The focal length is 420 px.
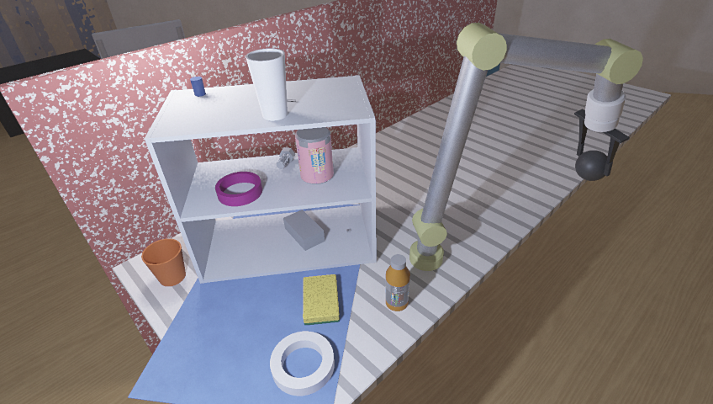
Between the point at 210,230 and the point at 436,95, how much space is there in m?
1.321

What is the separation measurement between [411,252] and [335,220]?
233 mm

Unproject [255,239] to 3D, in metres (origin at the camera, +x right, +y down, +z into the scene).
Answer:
(-0.253, 0.093, 1.050)

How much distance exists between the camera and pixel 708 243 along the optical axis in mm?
1960

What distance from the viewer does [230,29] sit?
3.766ft

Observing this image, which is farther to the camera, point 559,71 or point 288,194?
point 559,71

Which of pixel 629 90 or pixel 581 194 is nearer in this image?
pixel 629 90

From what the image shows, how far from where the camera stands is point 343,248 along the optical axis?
3.322ft

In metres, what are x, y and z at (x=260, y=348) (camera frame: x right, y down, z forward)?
(-0.187, 0.283, 0.815)

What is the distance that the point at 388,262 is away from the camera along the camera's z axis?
98.7 cm

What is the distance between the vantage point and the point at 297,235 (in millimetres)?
1015

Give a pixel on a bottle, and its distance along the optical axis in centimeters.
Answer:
[397,284], 82.3 centimeters

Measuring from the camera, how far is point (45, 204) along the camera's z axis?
7.802ft

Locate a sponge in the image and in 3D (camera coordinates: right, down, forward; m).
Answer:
(320, 300), at (-0.074, 0.203, 0.872)

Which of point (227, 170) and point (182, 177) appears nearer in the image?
point (182, 177)

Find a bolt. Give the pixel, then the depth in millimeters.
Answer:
(285, 157), 964 millimeters

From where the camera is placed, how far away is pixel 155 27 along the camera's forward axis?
2.151m

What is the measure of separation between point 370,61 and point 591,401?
1.405 meters

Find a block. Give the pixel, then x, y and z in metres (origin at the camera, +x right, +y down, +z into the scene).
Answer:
(303, 230), at (-0.127, 0.068, 1.016)

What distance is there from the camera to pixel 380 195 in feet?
3.918

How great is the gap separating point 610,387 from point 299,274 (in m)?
1.198
